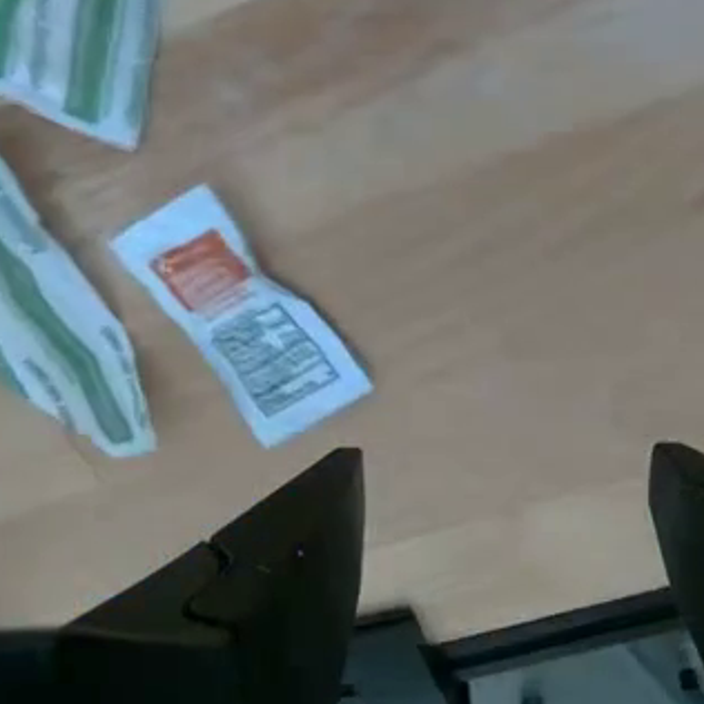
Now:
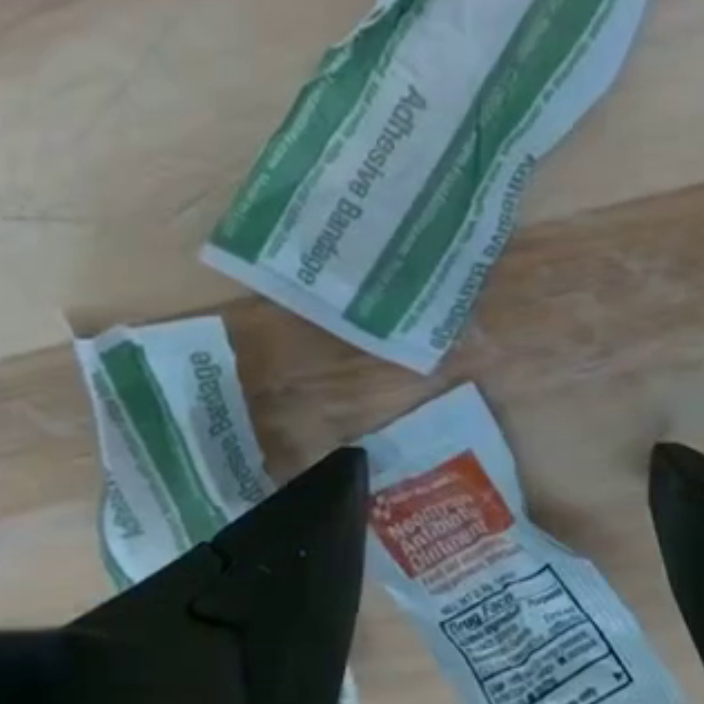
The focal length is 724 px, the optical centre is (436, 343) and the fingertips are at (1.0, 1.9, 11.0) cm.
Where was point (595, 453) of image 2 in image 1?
[273, 203]
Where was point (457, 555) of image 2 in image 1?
[218, 297]
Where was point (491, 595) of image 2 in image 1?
[243, 323]
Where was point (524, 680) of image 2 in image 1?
[270, 376]
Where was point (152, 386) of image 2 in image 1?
out of view
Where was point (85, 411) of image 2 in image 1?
out of view
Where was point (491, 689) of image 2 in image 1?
[248, 381]
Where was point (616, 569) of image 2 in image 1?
[322, 307]
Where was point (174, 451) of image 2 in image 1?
out of view
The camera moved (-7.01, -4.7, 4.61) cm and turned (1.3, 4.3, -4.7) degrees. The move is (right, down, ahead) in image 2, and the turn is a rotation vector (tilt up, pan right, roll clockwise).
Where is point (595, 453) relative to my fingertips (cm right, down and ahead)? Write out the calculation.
In image 1: (273, 203)
Lens distortion: small
With the camera's turn undone = (273, 203) rotated by (-1.3, -4.3, 4.7) degrees = (227, 202)
Disparity in x = 227 − 595 = -368 px
Pixels from centre = 227 − 436 = -209 px
Depth = (focal length × move right − pixels from centre × move ahead) ÷ disparity = (724 × (-7.01) − (-209) × 4.61) ÷ (-368) = (-5075.24 − (-963.49)) ÷ (-368) = -4111.75 ÷ (-368) = 11.2 cm
Right of the camera = (x − centre x) × depth ÷ focal length = (595 − 436) × 11.2 ÷ 724 = 2.5 cm
Down from the camera = (y − centre y) × depth ÷ focal length = (453 − 343) × 11.2 ÷ 724 = 1.7 cm
Offset = (right, down, depth) − fingertips = (2.5, 1.7, 11.2) − (1.0, 1.9, 11.0) = (1.5, -0.2, 0.2) cm
Would closing now pinch that exact spot? yes
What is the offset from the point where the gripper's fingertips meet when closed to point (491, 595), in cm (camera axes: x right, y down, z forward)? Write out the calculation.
In image 1: (243, 323)
Lens distortion: small
With the camera's turn undone = (243, 323) rotated by (-1.3, -4.3, 4.7) degrees = (185, 321)
Disparity in x = 185 − 491 = -306 px
Pixels from centre = 185 − 436 = -251 px
Depth = (focal length × move right − pixels from centre × move ahead) ÷ disparity = (724 × (-7.01) − (-251) × 4.61) ÷ (-306) = (-5075.24 − (-1157.11)) ÷ (-306) = -3918.13 ÷ (-306) = 12.8 cm
Right of the camera = (x − centre x) × depth ÷ focal length = (491 − 436) × 12.8 ÷ 724 = 1.0 cm
Down from the camera = (y − centre y) × depth ÷ focal length = (595 − 343) × 12.8 ÷ 724 = 4.5 cm
Offset = (right, down, depth) − fingertips = (1.0, 4.5, 12.8) − (1.0, 1.9, 11.0) = (0.0, 2.6, 1.8) cm
Would closing now pinch that exact spot? no
